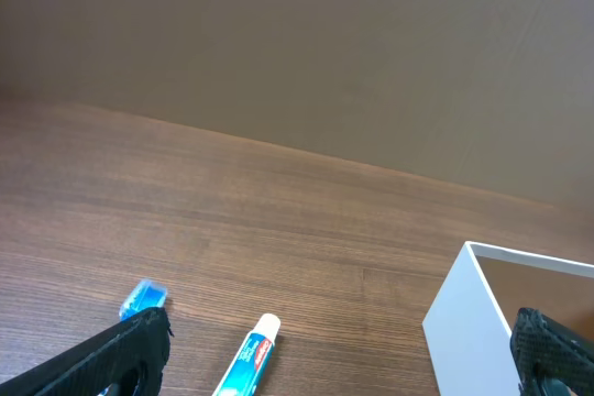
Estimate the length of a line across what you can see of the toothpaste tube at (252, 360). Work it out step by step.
Physical span ≈ 2.1 cm
Edges: (238, 352), (265, 367)
Span in pixels = √((265 − 238)² + (367 − 352)²) = 31 px
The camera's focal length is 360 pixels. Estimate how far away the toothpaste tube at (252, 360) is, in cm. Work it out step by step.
Depth = focal length × physical span ÷ span in pixels = 360 × 2.1 ÷ 31 = 24.4 cm
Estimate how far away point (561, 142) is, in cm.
61.1
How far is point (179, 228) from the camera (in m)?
0.370
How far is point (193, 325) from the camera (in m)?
0.278
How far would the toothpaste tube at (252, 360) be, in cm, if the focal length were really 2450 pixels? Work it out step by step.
Depth = focal length × physical span ÷ span in pixels = 2450 × 2.1 ÷ 31 = 166.0 cm
